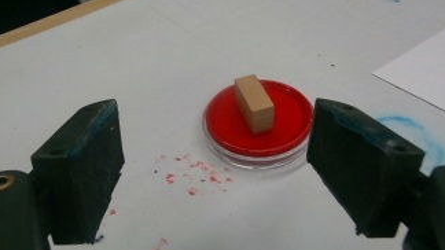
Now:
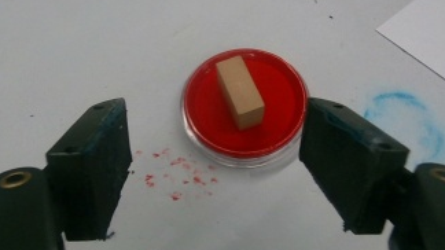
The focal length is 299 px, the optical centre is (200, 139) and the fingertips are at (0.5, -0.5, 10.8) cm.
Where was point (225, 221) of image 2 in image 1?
[238, 214]
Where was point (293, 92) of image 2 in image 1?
[300, 109]
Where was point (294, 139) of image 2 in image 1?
[303, 142]
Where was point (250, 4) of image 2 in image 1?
[265, 57]
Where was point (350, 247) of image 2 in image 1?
[363, 242]
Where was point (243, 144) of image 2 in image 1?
[256, 145]
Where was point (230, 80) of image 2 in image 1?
[245, 89]
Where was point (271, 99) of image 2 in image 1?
[280, 113]
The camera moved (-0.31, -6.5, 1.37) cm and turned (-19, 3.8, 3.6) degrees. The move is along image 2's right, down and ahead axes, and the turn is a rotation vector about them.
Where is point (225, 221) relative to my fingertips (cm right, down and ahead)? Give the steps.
Match in image 1: (238, 214)
Lens distortion: small
Without the rotation = (238, 214) rotated by (19, -3.8, -3.6) degrees = (219, 111)
Parallax in y = 111 − 221 = -110 px
Pixels from centre = 111 − 139 = -28 px
Depth = (focal length × move down − pixels from centre × move ahead) ÷ parallax = (299 × (-6.5) − (-28) × 1.37) ÷ (-110) = (-1943.5 − (-38.36)) ÷ (-110) = -1905.14 ÷ (-110) = 17.3 cm
Right of the camera = (x − centre x) × depth ÷ focal length = (225 − 200) × 17.3 ÷ 299 = 1.4 cm
Down from the camera = (y − centre y) × depth ÷ focal length = (221 − 139) × 17.3 ÷ 299 = 4.7 cm
Offset = (right, down, depth) − fingertips = (1.4, 4.7, 17.3) − (0.5, -0.5, 10.8) = (0.9, 5.2, 6.5) cm
Would closing now pinch that exact spot? no
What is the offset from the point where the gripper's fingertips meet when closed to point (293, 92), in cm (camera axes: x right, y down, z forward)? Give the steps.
Match in image 1: (300, 109)
Lens distortion: small
Without the rotation = (300, 109) rotated by (19, -3.8, -3.6) degrees = (281, -3)
Parallax in y = -3 − 92 = -95 px
Pixels from centre = -3 − 139 = -142 px
Depth = (focal length × move down − pixels from centre × move ahead) ÷ parallax = (299 × (-6.5) − (-142) × 1.37) ÷ (-95) = (-1943.5 − (-194.54)) ÷ (-95) = -1748.96 ÷ (-95) = 18.4 cm
Right of the camera = (x − centre x) × depth ÷ focal length = (293 − 200) × 18.4 ÷ 299 = 5.7 cm
Down from the camera = (y − centre y) × depth ÷ focal length = (92 − 139) × 18.4 ÷ 299 = -2.9 cm
Offset = (right, down, depth) − fingertips = (5.7, -2.9, 18.4) − (0.5, -0.5, 10.8) = (5.2, -2.4, 7.6) cm
Would closing now pinch that exact spot? no
